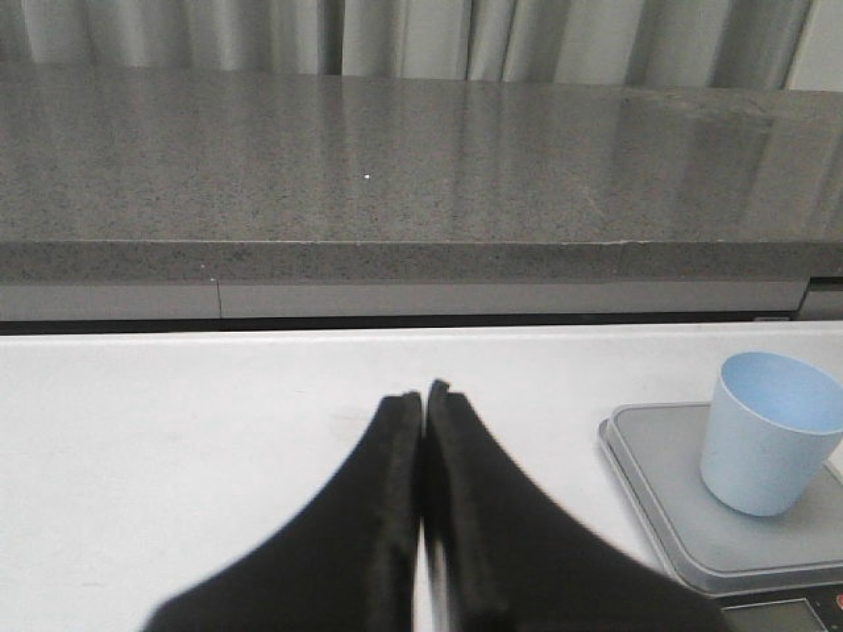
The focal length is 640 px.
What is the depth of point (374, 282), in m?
0.601
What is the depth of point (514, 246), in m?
0.591
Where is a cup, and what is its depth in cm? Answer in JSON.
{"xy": [773, 428], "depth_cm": 36.5}
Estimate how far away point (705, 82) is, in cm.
120.0
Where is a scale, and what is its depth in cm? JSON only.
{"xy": [771, 572], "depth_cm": 37.3}
